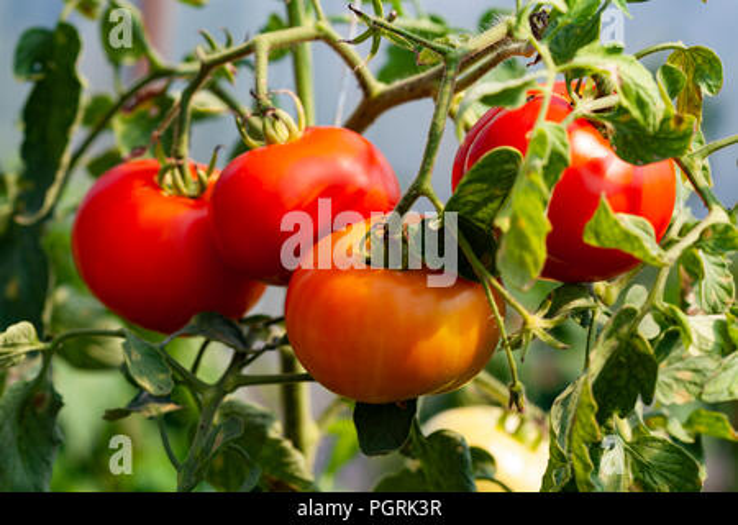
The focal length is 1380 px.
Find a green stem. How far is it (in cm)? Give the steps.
Position in the image: (432, 138)
Edge pixels: (404, 214), (456, 58)
Span in pixels = sqrt((456 - 404)^2 + (214 - 58)^2) = 164 px
Physical span ≈ 5.0 cm
Distance = focal length * physical span / span in pixels = 1380 * 5.0 / 164 = 42.1 cm
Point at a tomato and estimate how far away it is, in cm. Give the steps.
Position in the image: (579, 187)
Edge pixels: (486, 115), (660, 240)
Span in pixels = sqrt((660 - 486)^2 + (240 - 115)^2) = 214 px
Physical span ≈ 6.8 cm
Distance = focal length * physical span / span in pixels = 1380 * 6.8 / 214 = 43.9 cm
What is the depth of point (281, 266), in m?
0.51
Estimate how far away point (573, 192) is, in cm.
43.3
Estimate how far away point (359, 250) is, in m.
0.44
